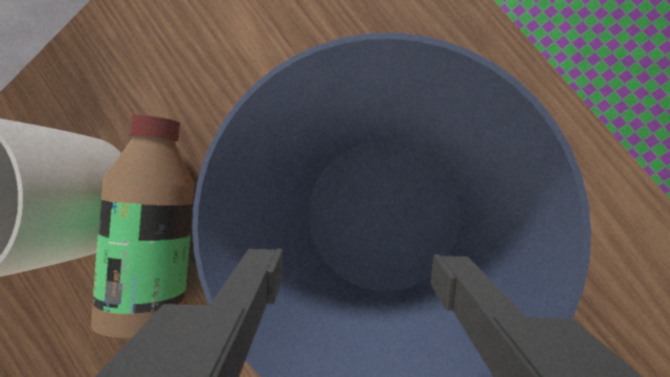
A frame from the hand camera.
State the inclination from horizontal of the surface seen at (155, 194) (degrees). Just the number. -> 45
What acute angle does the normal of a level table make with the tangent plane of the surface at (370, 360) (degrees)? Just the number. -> 22
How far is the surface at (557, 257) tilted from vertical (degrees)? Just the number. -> 22
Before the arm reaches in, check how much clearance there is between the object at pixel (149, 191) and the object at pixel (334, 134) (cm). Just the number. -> 6
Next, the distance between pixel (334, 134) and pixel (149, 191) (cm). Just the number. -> 12
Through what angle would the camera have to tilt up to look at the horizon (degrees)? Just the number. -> 79
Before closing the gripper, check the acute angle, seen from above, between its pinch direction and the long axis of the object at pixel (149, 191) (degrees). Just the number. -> 87
